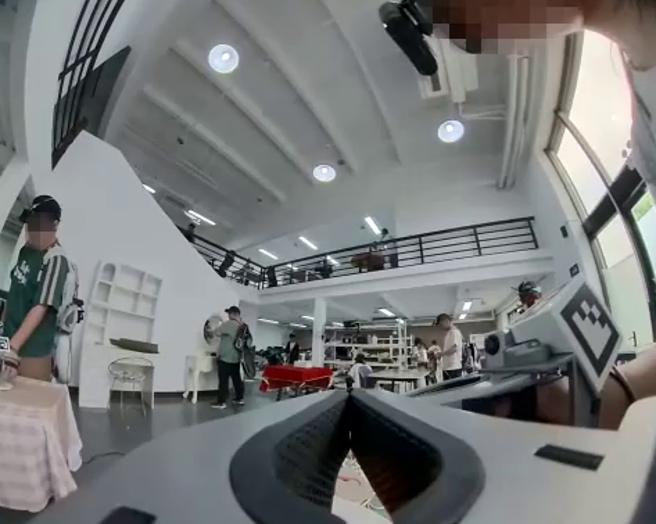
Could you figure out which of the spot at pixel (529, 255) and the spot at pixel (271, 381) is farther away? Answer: The spot at pixel (529, 255)
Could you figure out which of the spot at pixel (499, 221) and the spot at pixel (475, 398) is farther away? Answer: The spot at pixel (499, 221)
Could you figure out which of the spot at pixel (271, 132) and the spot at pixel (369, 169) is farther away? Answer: The spot at pixel (369, 169)
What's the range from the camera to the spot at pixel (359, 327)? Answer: Roughly 4.57 meters
